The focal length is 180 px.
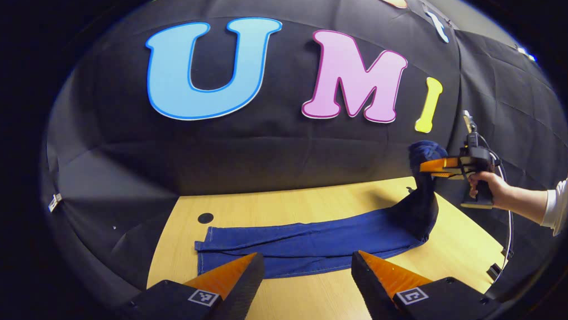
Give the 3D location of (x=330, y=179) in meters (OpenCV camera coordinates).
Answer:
(0.175, 0.084, 0.650)

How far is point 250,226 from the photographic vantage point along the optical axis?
0.485 m

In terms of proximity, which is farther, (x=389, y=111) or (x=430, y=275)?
(x=389, y=111)

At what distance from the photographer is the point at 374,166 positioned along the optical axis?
0.659m

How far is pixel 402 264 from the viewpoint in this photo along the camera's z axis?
322 mm

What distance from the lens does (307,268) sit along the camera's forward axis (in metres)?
0.346

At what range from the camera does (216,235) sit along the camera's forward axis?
0.436m

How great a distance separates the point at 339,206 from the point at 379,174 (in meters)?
0.278

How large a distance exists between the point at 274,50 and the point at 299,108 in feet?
0.647

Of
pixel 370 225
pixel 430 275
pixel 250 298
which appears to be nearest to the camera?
pixel 250 298

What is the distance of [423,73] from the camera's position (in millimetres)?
431

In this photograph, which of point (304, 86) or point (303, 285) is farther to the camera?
point (304, 86)

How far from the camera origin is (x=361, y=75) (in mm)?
433

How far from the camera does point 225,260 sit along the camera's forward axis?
1.177ft

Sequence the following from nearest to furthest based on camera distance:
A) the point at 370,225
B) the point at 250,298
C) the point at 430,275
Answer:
the point at 250,298 → the point at 430,275 → the point at 370,225

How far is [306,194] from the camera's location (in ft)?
2.074

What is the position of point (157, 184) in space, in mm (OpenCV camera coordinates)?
(-451, 83, 510)

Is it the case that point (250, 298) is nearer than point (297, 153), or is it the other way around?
point (250, 298)

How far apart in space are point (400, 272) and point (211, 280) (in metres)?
0.135

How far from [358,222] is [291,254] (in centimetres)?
24.3

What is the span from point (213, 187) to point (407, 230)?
0.664m

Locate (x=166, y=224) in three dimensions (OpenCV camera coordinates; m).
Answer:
(-0.392, 0.221, 0.457)

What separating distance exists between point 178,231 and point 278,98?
52.1 centimetres
